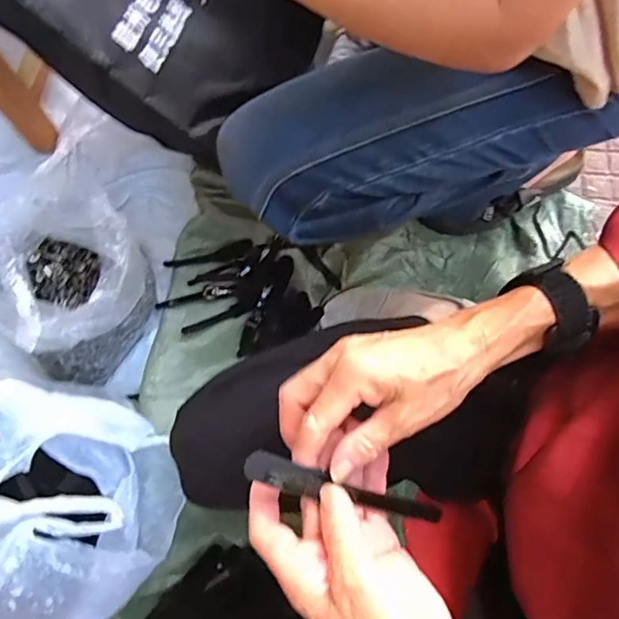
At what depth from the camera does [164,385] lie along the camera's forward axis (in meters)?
0.656

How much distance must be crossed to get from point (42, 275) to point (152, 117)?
0.781ft

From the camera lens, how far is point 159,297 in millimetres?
749

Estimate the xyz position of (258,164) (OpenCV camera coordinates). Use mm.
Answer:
(-49, -136, 501)

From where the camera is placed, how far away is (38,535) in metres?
0.524

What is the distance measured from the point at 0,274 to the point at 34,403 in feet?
0.504

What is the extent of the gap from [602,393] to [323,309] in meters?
0.437

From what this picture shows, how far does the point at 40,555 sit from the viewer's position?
0.510m

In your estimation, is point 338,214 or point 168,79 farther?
point 168,79

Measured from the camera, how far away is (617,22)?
16.86 inches

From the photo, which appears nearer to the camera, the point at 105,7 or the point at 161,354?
the point at 105,7

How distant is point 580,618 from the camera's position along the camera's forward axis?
304 millimetres

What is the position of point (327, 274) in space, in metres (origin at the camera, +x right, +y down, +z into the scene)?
(0.025, -0.049, 0.750)

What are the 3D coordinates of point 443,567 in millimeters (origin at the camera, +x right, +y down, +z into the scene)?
(110, 212, 433)

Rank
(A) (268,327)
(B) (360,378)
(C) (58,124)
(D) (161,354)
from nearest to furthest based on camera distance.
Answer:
1. (B) (360,378)
2. (D) (161,354)
3. (A) (268,327)
4. (C) (58,124)

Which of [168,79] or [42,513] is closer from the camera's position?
[42,513]

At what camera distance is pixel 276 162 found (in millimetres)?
499

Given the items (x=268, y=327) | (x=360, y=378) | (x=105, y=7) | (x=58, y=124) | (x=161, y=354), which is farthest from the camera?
(x=58, y=124)

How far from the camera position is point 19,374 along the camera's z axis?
0.669 m

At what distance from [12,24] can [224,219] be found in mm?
307

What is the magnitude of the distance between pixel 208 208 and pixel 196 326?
0.160 metres

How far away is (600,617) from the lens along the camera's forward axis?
29.4cm

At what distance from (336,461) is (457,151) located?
33.5cm
